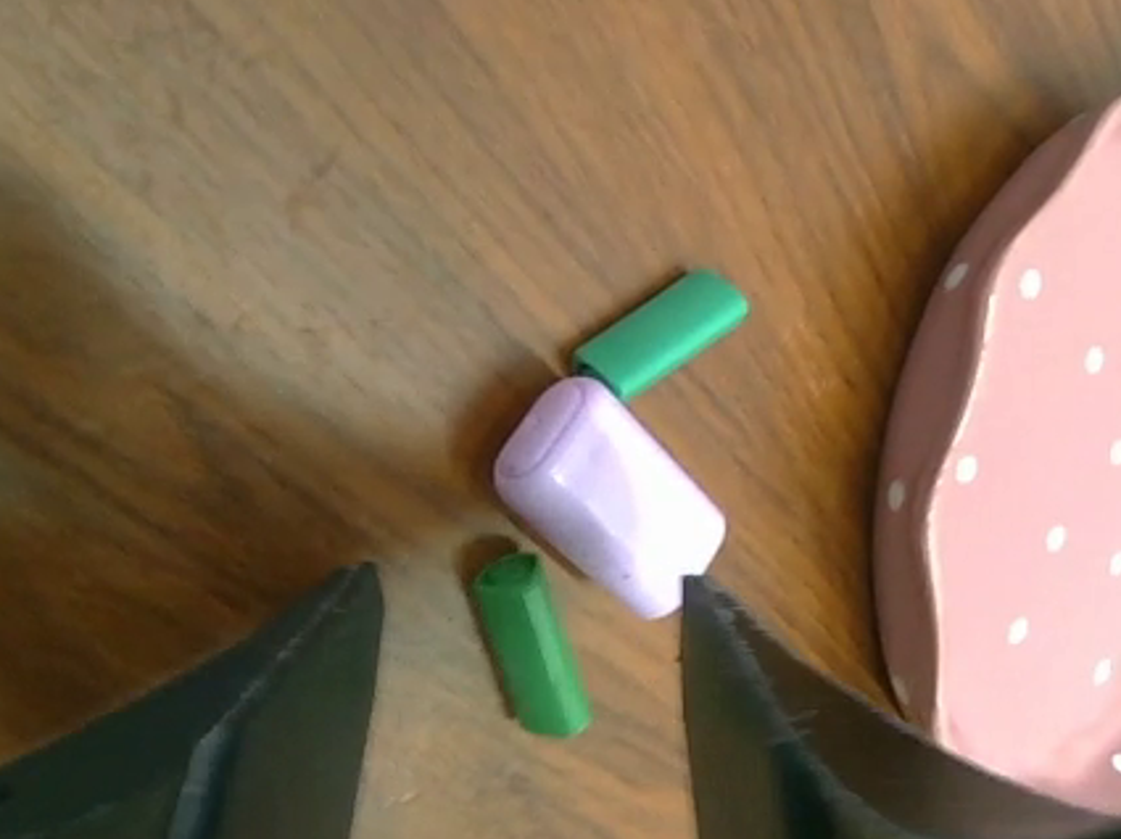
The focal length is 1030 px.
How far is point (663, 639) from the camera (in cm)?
19.5
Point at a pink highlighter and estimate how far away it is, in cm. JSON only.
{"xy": [586, 476], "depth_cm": 15.6}
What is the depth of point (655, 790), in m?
0.20
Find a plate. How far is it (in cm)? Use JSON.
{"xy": [1109, 444], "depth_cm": 26.0}
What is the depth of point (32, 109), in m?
0.12
